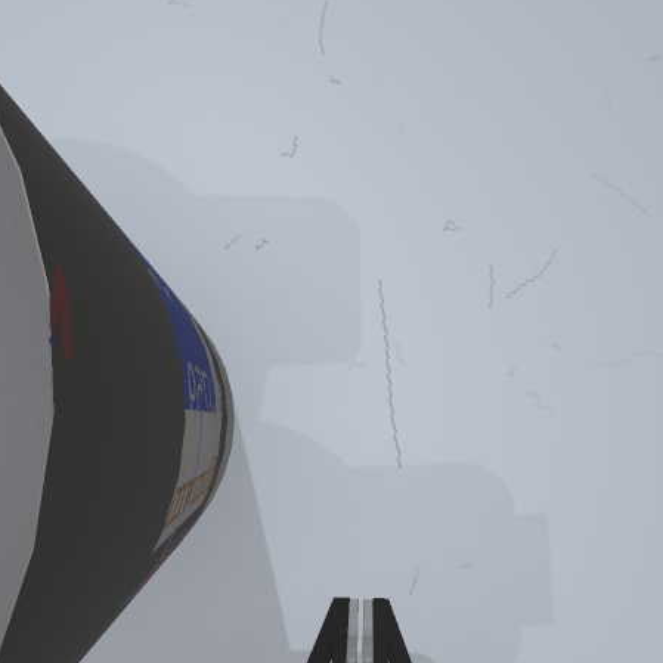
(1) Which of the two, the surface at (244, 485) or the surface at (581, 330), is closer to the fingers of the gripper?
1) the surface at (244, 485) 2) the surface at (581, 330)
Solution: 1
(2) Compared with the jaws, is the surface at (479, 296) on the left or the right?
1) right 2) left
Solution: 1
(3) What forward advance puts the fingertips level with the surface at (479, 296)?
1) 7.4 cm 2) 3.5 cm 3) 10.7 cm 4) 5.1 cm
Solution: 2
